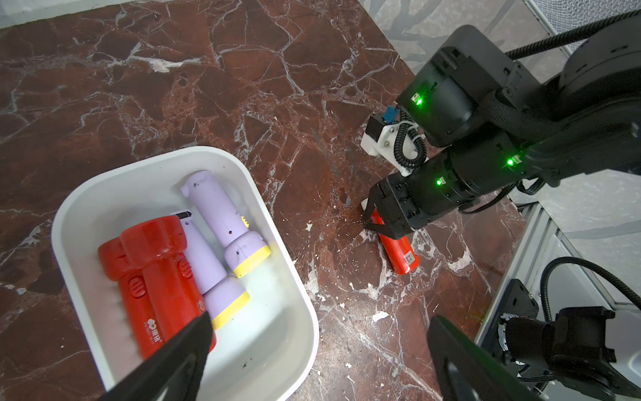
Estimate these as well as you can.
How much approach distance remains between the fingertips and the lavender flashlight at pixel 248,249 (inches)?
5.2
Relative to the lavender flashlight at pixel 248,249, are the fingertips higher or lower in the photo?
lower
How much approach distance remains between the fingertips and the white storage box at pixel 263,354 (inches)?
3.7
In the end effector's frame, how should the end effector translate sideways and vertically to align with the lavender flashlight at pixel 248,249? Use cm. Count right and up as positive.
-7.6, -6.7
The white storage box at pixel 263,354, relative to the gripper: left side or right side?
left
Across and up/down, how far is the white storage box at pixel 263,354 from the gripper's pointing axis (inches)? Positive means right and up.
-2.5, -7.1
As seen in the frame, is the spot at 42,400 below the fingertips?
yes
